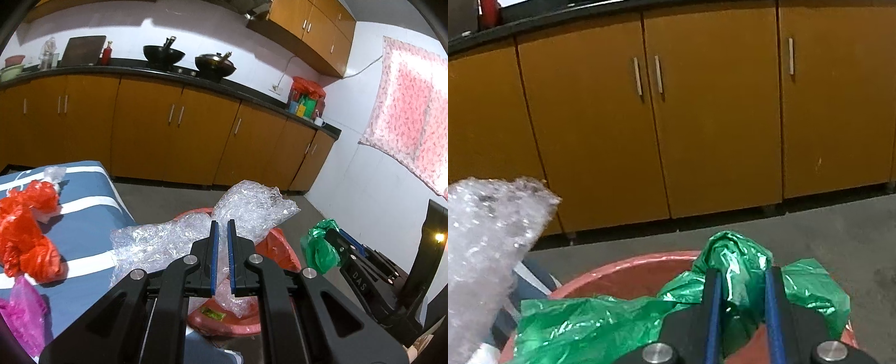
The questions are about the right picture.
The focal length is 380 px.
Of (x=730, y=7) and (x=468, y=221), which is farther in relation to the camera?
(x=730, y=7)

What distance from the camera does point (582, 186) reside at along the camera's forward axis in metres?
1.20

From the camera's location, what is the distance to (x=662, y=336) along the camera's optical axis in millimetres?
88

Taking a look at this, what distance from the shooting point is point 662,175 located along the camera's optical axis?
118.8 centimetres

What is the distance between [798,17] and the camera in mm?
967

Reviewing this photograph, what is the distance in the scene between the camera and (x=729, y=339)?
0.12 metres

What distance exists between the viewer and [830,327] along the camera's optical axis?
105 mm

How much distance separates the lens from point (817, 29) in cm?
98.1

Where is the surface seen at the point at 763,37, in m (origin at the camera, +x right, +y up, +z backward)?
(0.249, 0.412, -0.997)

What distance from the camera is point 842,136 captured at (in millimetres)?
1135

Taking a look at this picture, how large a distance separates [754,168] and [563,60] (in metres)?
0.68

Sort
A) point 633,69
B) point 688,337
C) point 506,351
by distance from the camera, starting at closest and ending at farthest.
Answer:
point 688,337, point 506,351, point 633,69

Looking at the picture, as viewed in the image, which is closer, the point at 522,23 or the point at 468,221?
the point at 468,221

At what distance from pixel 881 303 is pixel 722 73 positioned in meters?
0.77

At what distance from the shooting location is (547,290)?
585 millimetres

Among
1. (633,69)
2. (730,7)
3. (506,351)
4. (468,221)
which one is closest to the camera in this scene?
(468,221)

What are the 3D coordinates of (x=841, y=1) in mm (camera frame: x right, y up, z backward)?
(472, 538, -938)

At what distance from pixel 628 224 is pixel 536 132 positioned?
0.48m

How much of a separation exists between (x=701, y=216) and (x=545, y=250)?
58.4cm

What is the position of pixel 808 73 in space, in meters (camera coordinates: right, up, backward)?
(0.396, 0.326, -1.042)

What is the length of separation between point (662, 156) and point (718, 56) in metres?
0.34

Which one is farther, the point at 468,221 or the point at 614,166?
the point at 614,166

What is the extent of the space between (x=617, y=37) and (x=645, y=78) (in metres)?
0.15
